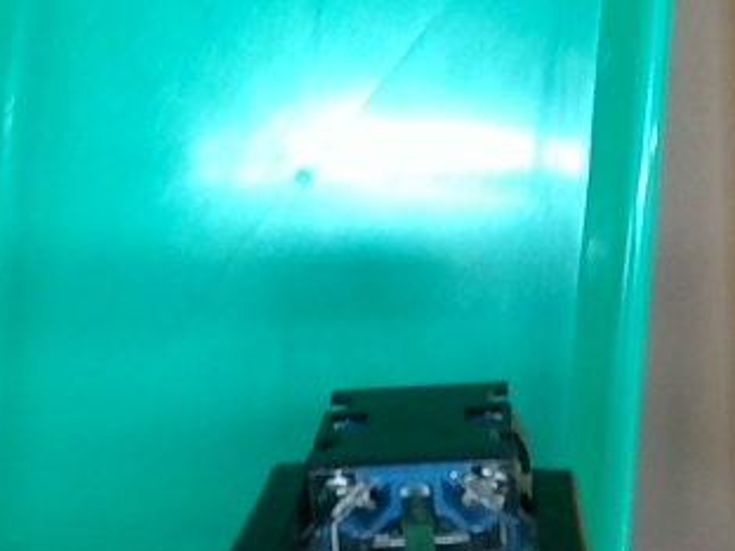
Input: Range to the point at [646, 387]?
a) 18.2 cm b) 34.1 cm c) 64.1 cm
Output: b
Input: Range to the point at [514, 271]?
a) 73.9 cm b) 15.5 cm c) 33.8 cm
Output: c
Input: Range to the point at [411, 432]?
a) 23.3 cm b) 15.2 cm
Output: b
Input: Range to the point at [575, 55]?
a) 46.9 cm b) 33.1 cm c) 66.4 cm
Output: b
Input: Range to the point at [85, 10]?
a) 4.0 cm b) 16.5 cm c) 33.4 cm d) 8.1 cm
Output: c
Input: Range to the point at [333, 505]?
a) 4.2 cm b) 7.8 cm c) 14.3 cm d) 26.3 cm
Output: c
